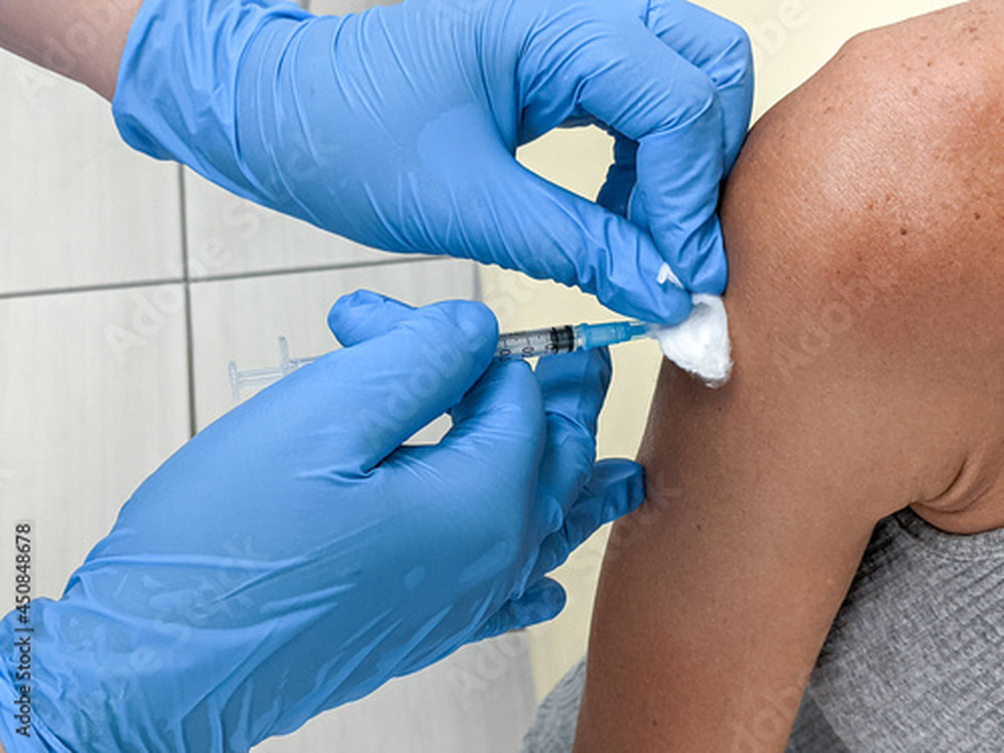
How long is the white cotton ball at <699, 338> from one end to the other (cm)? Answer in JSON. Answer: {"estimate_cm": 3.4}
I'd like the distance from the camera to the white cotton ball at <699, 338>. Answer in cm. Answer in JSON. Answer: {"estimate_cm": 36.3}
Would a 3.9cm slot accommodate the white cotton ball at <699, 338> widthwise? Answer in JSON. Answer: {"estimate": true}
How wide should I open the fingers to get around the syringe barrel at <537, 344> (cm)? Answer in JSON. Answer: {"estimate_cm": 0.8}
